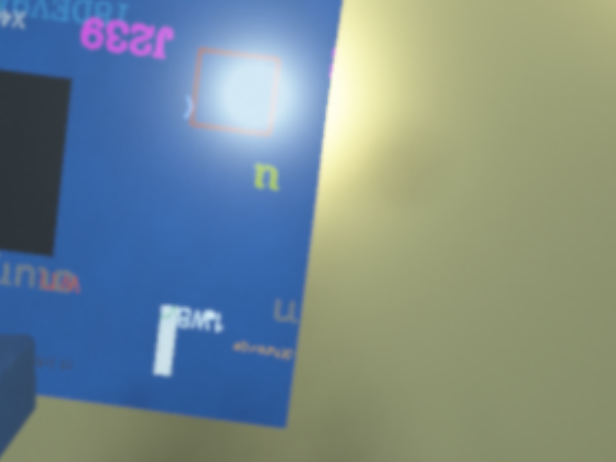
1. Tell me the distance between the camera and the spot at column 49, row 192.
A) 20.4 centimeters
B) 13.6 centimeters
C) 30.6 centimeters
A) 20.4 centimeters
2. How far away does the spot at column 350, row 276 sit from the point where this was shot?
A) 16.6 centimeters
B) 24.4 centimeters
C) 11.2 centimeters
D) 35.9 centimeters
B) 24.4 centimeters
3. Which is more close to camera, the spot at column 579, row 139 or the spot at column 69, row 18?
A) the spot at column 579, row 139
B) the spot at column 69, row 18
B) the spot at column 69, row 18
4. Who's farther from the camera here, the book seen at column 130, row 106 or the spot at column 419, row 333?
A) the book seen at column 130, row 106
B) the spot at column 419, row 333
B) the spot at column 419, row 333
